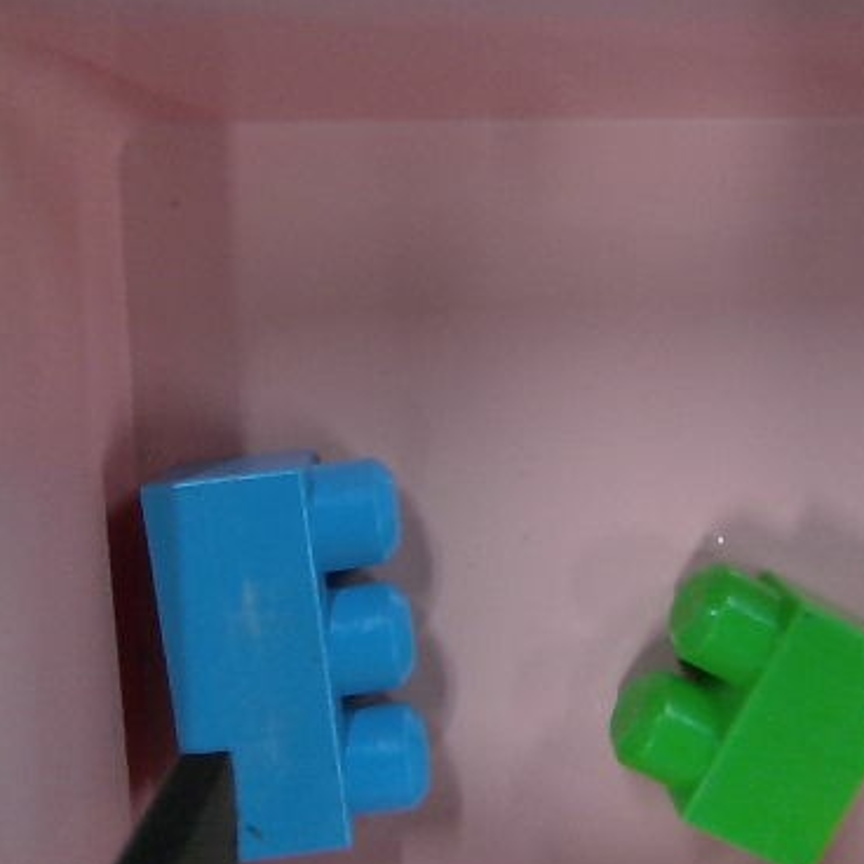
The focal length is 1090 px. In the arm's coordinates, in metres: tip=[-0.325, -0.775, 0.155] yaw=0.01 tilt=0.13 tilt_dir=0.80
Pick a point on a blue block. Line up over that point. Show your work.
Blue block: pixel (275, 646)
Where the gripper would land: (493, 562)
Error right in the image ≈ -0.058 m
Error up in the image ≈ -0.011 m
Image right, in the arm's axes = (cos(yaw), sin(yaw)) = (cos(0.01), sin(0.01)) = (1.000, 0.010)
Image up, in the arm's axes = (-sin(yaw), cos(yaw)) = (-0.010, 1.000)
Move = error right * image right + error up * image up = -0.058 * (1.000, 0.010) + (-0.011) * (-0.010, 1.000) = (-0.058, -0.012) m
New position = tip + move = (-0.325, -0.775) + (-0.058, -0.012) = (-0.383, -0.787) m
Distance to move = sqrt((-0.058)^2 + (-0.012)^2) = 0.059 m
Lined up already (within 0.02 m)? 0.059 >= 0.02, so no
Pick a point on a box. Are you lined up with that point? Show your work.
Box: pixel (822, 271)
Where the gripper would land: (493, 562)
Error right in the image ≈ 0.097 m
Error up in the image ≈ 0.082 m
Image right, in the arm's axes = (cos(yaw), sin(yaw)) = (cos(0.01), sin(0.01)) = (1.000, 0.010)
Image up, in the arm's axes = (-sin(yaw), cos(yaw)) = (-0.010, 1.000)
Move = error right * image right + error up * image up = 0.097 * (1.000, 0.010) + 0.082 * (-0.010, 1.000) = (0.096, 0.083) m
New position = tip + move = (-0.325, -0.775) + (0.096, 0.083) = (-0.229, -0.692) m
Distance to move = sqrt(0.096^2 + 0.083^2) = 0.127 m
Lined up (within 0.02 m)? 0.127 >= 0.02, so no
